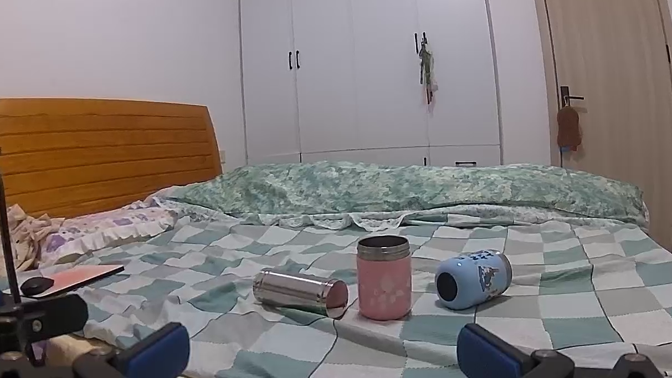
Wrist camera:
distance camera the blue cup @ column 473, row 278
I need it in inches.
22.8 inches
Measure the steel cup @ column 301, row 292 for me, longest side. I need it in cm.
16.1 centimeters
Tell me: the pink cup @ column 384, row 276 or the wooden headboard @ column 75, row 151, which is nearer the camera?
the pink cup
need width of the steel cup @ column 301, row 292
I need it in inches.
2.1 inches
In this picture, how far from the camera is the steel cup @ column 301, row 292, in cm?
61.6 centimeters
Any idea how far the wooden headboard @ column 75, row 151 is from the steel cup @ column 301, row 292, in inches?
55.5 inches
